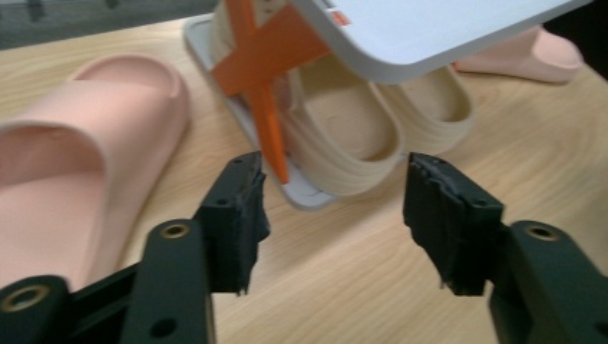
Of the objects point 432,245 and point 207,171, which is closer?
point 432,245

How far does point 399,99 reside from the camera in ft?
0.919

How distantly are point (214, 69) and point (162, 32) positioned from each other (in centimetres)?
10.5

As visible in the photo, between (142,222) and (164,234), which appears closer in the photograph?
(164,234)

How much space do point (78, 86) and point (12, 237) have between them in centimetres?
10.6

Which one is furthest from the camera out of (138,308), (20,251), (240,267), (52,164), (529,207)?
(529,207)

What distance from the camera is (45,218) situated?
20.6 centimetres

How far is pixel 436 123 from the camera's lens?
0.275m

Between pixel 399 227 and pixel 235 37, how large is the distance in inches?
8.42

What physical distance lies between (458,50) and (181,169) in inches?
8.96

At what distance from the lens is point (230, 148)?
0.293 m

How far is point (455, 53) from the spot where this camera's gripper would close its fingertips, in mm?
97

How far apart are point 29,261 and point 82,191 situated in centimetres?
5.4

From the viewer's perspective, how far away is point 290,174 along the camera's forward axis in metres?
0.281

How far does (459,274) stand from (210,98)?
0.292 meters

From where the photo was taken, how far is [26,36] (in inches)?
43.06

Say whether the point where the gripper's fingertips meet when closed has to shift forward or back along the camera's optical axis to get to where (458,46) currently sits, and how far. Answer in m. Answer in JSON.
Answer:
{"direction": "forward", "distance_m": 0.038}

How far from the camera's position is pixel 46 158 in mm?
235

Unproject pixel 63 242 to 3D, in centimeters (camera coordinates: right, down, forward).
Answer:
(-15.6, 4.6, 20.0)

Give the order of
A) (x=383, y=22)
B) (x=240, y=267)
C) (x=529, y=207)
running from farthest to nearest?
(x=529, y=207) > (x=383, y=22) > (x=240, y=267)

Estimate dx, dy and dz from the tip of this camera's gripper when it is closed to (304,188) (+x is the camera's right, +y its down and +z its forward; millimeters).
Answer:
(-9, 13, 166)

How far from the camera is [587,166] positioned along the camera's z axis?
15.06 inches

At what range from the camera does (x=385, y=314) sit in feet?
0.816

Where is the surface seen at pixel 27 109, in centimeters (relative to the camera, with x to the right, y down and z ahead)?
(-17.2, -3.9, 19.3)

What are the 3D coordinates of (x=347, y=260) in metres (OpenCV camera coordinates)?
(0.037, 0.075, 0.264)

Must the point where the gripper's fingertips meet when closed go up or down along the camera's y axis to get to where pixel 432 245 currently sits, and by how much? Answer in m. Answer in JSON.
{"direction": "down", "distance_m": 0.019}
